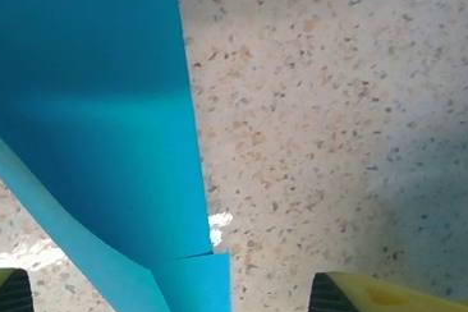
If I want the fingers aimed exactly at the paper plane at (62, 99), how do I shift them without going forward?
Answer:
3.2 centimetres left / 1.1 centimetres up.
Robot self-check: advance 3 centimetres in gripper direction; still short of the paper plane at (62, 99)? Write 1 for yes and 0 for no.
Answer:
1
